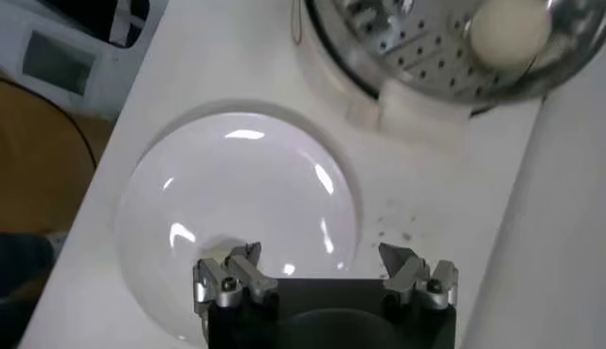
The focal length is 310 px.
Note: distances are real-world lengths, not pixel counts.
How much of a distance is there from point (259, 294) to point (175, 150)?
0.311m

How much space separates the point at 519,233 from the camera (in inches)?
18.78

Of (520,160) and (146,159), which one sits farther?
(520,160)

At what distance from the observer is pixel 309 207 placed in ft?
1.477

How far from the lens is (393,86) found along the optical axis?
0.268 metres

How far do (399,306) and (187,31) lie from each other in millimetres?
441

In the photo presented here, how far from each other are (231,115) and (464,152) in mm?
365

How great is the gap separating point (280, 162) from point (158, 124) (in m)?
0.175

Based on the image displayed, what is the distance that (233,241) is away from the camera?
43.6 cm

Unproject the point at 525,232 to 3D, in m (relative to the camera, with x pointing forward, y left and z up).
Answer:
(0.469, -0.335, -0.087)

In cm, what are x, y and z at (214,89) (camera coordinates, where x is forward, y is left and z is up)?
(43.6, 13.0, 12.1)

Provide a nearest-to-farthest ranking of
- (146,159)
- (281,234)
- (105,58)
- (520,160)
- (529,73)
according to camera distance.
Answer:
(529,73)
(146,159)
(281,234)
(520,160)
(105,58)

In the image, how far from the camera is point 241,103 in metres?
0.442

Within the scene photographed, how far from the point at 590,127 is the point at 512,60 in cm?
24.9

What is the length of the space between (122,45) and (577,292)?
3.679 feet

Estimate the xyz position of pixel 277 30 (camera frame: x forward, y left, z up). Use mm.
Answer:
(450, 42, 211)

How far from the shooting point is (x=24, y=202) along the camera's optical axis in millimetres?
1066

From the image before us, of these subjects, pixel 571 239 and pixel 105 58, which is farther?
pixel 105 58

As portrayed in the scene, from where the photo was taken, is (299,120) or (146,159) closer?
(146,159)

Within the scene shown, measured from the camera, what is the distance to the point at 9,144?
1.058 m

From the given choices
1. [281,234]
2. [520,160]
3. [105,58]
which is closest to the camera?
[281,234]

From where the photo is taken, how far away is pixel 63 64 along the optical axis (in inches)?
34.41

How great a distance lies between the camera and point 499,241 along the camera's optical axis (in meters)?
0.498
